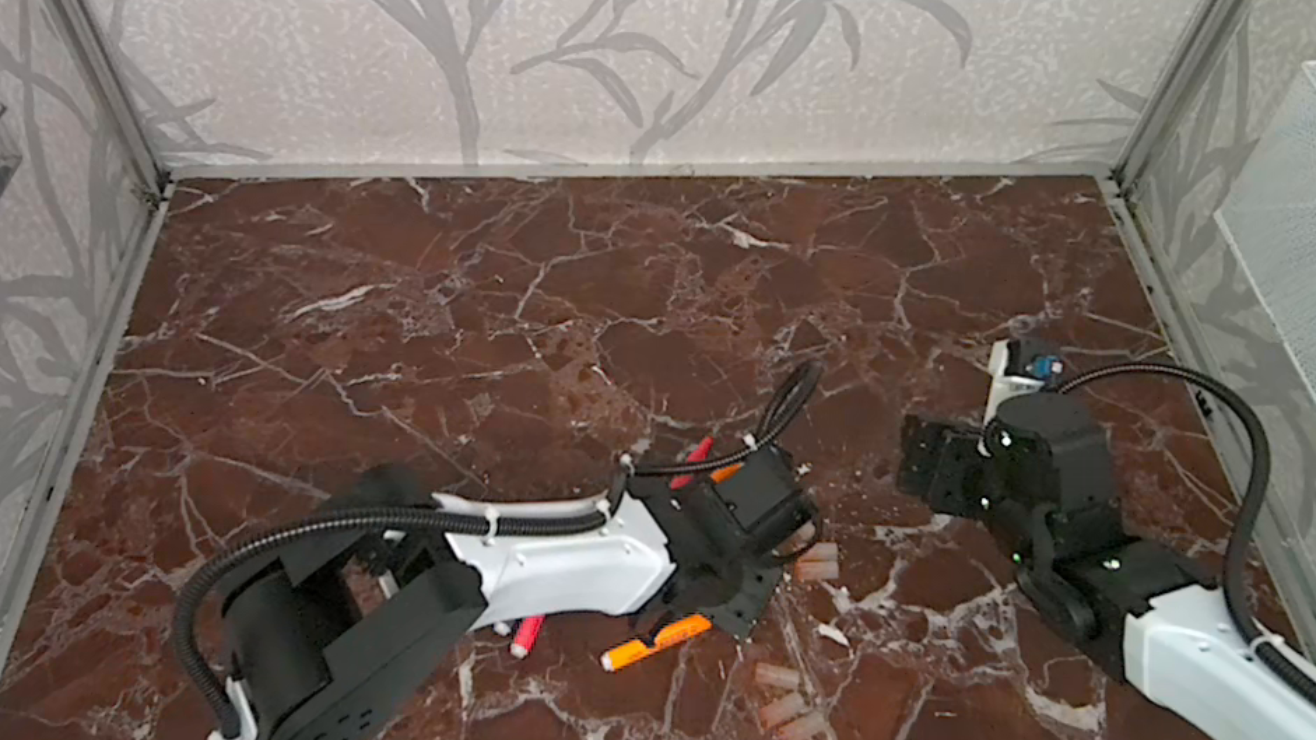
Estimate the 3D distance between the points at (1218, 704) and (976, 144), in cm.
83.0
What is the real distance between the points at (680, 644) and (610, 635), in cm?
6.0
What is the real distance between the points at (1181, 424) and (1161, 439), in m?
0.03
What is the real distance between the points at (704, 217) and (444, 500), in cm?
71.7
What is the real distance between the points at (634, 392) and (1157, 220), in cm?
70.0
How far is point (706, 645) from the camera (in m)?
0.88
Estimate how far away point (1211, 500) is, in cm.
96.9
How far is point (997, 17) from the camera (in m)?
1.13
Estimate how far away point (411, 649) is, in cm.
47.6
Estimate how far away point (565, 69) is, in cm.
117.3
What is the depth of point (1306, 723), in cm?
49.8
